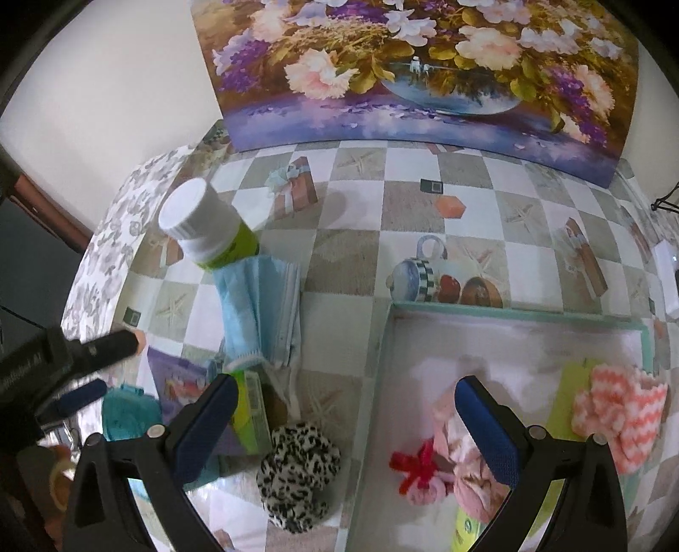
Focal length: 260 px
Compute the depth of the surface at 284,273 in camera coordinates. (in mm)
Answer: approximately 209 mm
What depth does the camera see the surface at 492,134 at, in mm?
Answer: approximately 238 mm
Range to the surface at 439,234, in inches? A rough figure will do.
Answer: approximately 9 in
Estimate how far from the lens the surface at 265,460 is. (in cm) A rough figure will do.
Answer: approximately 16 cm
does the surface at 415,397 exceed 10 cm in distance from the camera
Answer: yes
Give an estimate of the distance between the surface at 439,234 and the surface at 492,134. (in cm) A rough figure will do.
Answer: approximately 17 cm
